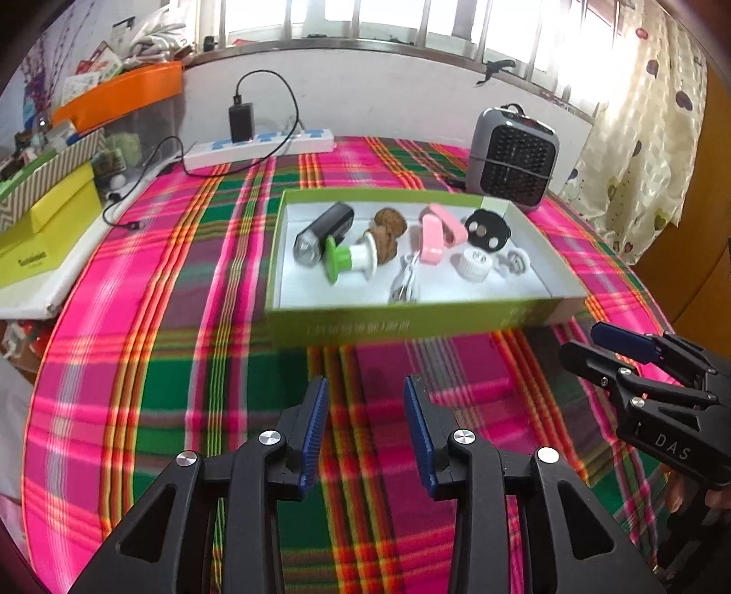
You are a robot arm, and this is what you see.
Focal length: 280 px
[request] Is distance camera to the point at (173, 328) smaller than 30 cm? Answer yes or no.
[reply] Yes.
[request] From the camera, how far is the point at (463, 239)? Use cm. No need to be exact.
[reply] Approximately 25 cm.
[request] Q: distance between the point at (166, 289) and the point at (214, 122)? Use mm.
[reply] Approximately 500 mm.
